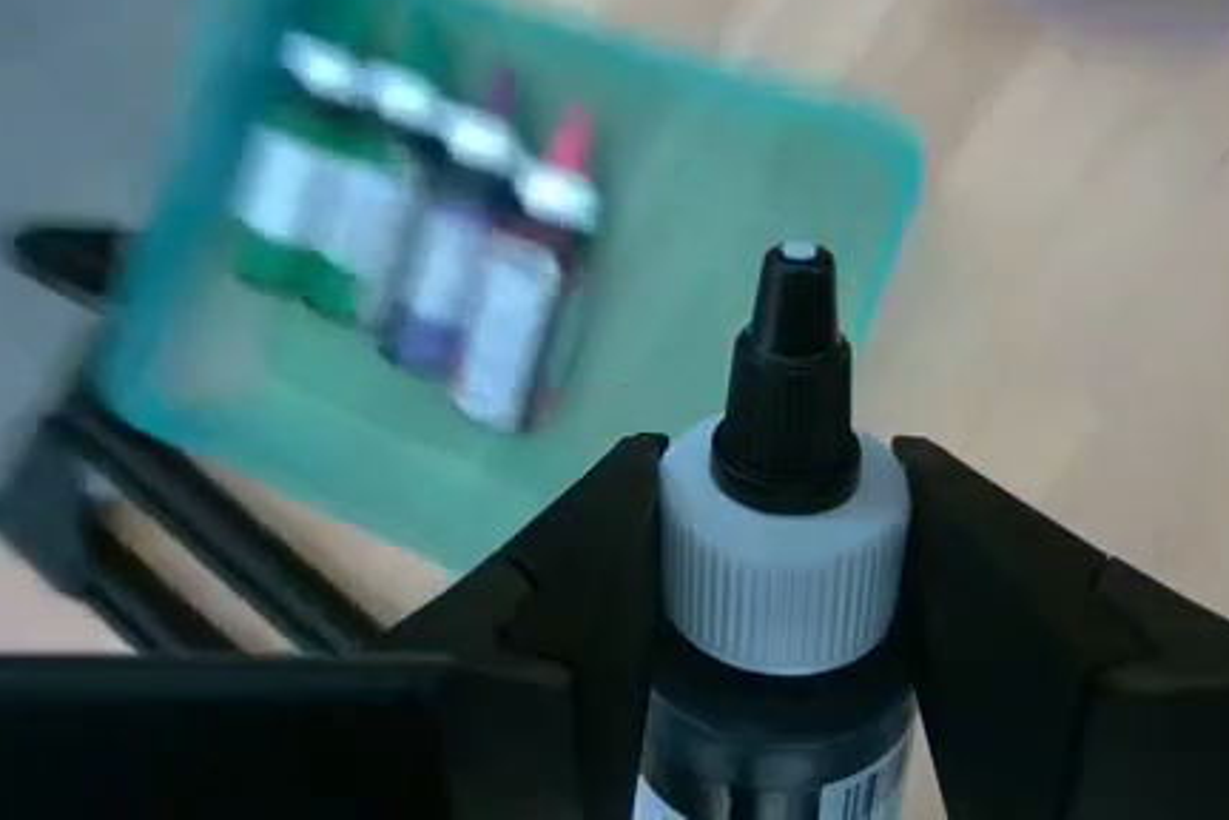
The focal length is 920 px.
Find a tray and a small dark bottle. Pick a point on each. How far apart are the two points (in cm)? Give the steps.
Tray: pixel (743, 121), depth: about 34.1 cm
Small dark bottle: pixel (780, 542), depth: about 8.4 cm
Offset across the image: about 9.4 cm
Depth offset = 34.1 - 8.4 = 25.7 cm
Straight-line distance = sqrt(offset across the image^2 + depth offset^2) = sqrt(9.4^2 + 25.7^2) = 27.4 cm
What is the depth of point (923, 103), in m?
0.326
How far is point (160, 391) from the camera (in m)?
0.404
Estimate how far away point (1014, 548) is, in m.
0.077
